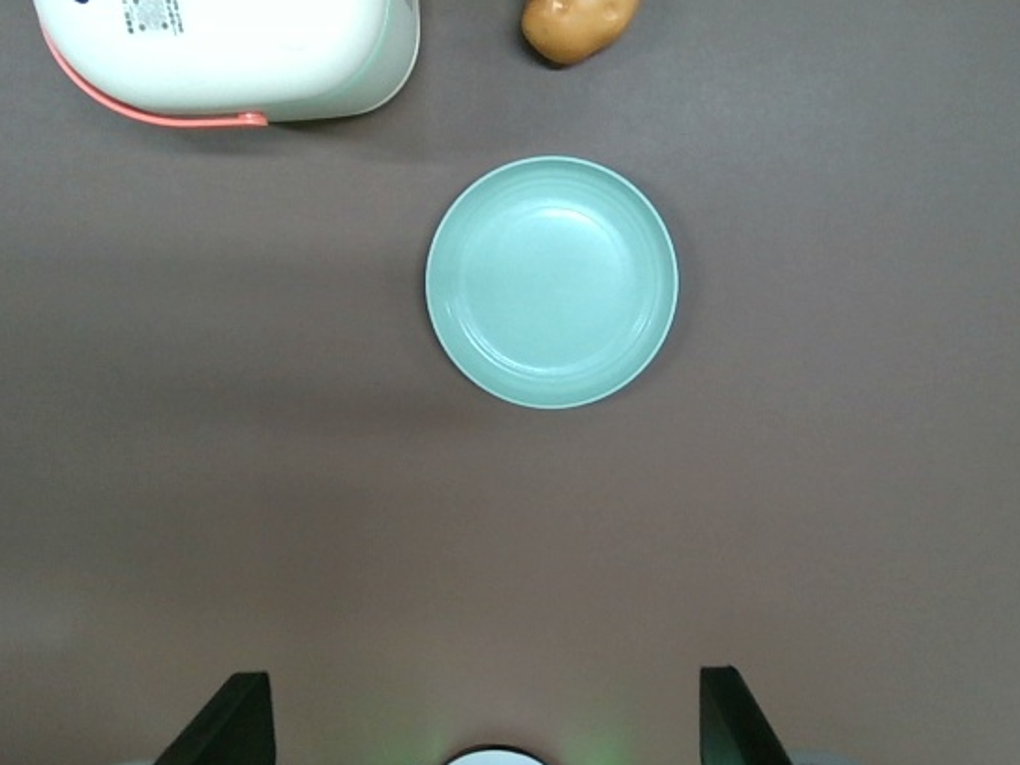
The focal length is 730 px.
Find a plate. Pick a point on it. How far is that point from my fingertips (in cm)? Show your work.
Where the fingertips would meet: pixel (493, 660), depth ≈ 15.5 cm
Plate: pixel (554, 259), depth ≈ 58.0 cm
Forward = object depth - fingertip depth = 58.0 - 15.5 = 42.5 cm
Right of the fingertips ≈ 2.2 cm
Down from the fingertips ≈ -17.5 cm
Distance = sqrt(forward^2 + right^2 + down^2) = sqrt(42.5^2 + 2.2^2 + (-17.5)^2) = 46.0 cm
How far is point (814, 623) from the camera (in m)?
0.68
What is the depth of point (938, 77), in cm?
54.1
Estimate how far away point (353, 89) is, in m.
0.42
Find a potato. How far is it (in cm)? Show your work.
Pixel: (582, 2)
Edge pixels: (524, 13), (634, 13)
Span in the image = 634 - 524 = 110 px
True span ≈ 7.6 cm
Depth = focal length * true span / span in the image = 730 * 7.6 / 110 = 50.4 cm
